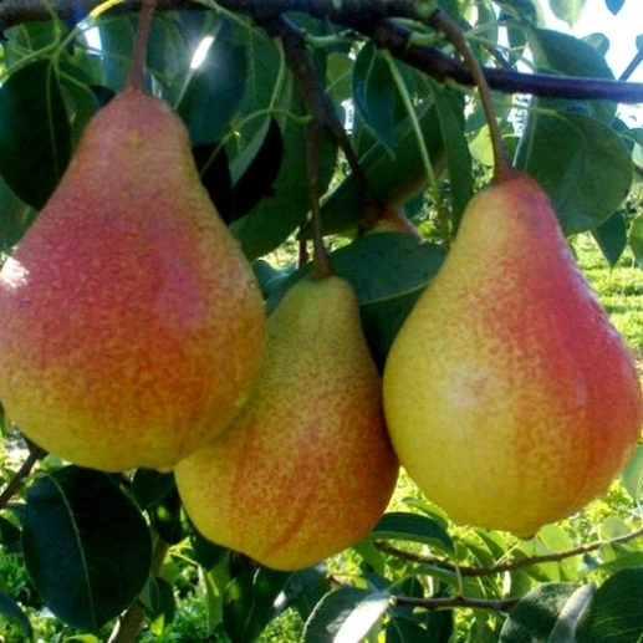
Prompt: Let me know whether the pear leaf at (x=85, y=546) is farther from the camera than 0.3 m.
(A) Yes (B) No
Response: (A)

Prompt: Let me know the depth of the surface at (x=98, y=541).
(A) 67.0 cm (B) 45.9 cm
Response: (A)

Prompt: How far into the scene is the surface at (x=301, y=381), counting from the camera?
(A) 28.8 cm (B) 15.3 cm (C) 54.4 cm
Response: (C)

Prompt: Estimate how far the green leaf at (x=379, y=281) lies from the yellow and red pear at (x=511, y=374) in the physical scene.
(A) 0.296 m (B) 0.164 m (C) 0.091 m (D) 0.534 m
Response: (C)

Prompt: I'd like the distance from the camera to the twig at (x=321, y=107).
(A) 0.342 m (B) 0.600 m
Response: (B)

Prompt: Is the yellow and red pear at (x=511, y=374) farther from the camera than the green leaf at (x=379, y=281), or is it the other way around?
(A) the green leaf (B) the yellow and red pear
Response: (A)

